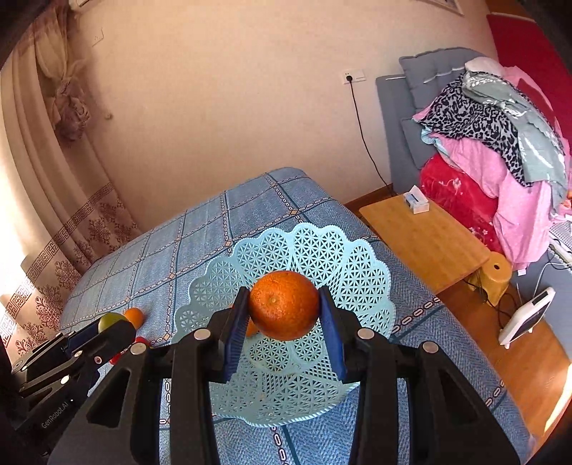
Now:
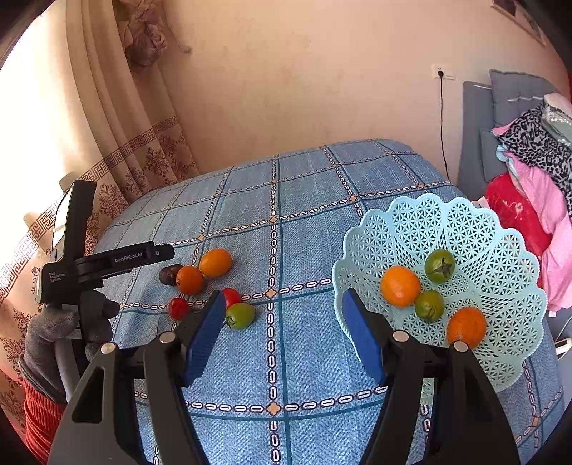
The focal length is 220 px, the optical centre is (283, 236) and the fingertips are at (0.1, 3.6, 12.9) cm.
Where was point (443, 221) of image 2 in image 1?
[291, 249]
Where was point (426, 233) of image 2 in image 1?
[276, 264]
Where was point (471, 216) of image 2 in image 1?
[317, 237]
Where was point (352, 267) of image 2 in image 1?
[199, 309]
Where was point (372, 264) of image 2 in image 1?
[222, 303]
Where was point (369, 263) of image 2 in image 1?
[219, 302]
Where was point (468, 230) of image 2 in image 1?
[318, 251]
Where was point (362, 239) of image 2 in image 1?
[209, 284]
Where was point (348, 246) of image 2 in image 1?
[192, 294]
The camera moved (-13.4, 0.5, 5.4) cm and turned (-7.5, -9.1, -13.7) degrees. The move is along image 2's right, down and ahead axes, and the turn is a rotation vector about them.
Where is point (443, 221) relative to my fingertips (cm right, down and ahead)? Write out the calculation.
Match in image 1: (291, 249)
Lens distortion: too large to triangulate
Depth by eye: about 20.2 cm
Right of the camera: about 18.1 cm
Down from the camera: about -1.7 cm
From the fingertips = (right, down, depth) - fingertips = (18.1, -1.7, 20.2) - (0.1, 3.6, 12.9) = (18.0, -5.3, 7.3) cm
Between the fingers? no
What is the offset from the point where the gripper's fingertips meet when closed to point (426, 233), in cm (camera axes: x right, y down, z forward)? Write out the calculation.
Match in image 1: (276, 264)
Lens distortion: too large to triangulate
Depth by eye: about 21.2 cm
Right of the camera: about 16.2 cm
Down from the camera: about -0.3 cm
From the fingertips = (right, down, depth) - fingertips = (16.2, -0.3, 21.2) - (0.1, 3.6, 12.9) = (16.1, -3.9, 8.3) cm
Between the fingers? no
